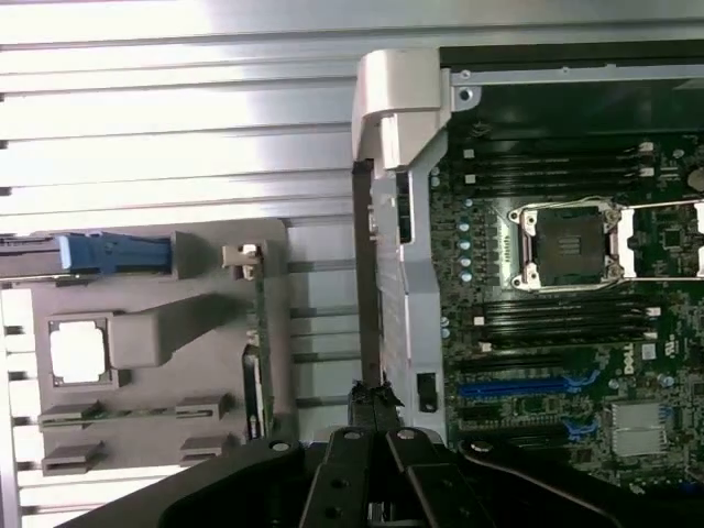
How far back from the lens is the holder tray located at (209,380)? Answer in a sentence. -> The holder tray located at (209,380) lies at roughly 375 millimeters from the camera.
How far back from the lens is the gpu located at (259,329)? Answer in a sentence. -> The gpu located at (259,329) lies at roughly 297 millimeters from the camera.
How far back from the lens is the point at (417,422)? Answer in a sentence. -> The point at (417,422) lies at roughly 212 millimeters from the camera.
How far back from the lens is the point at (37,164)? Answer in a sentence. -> The point at (37,164) lies at roughly 369 millimeters from the camera.
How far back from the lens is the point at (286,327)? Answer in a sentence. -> The point at (286,327) lies at roughly 376 millimeters from the camera.
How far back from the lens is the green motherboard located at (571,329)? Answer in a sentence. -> The green motherboard located at (571,329) lies at roughly 365 millimeters from the camera.
